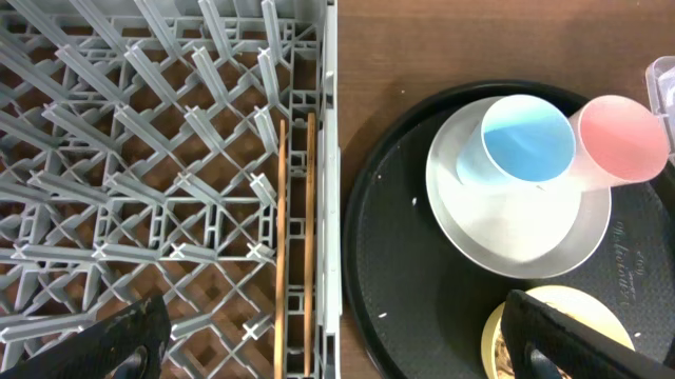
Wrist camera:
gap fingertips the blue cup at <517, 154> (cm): 27.6
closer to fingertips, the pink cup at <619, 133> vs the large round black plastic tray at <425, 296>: large round black plastic tray
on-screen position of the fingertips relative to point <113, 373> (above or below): above
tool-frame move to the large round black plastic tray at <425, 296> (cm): 8.3 to the right, 16.1 down and 17.6 forward
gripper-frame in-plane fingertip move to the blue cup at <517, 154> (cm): 16.2 to the right and 3.4 down
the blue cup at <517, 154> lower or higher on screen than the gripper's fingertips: higher
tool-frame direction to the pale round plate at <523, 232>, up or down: down
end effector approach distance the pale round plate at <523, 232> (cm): 22.0
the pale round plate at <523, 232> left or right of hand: right
